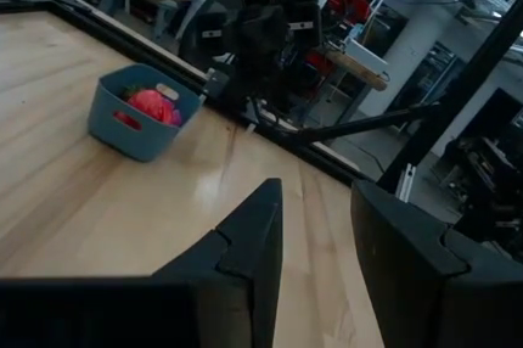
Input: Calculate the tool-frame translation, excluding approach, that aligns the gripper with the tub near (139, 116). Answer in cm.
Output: 16.3 centimetres left / 7.2 centimetres down
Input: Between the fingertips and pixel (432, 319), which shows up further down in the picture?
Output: pixel (432, 319)
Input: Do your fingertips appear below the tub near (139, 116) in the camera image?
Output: yes
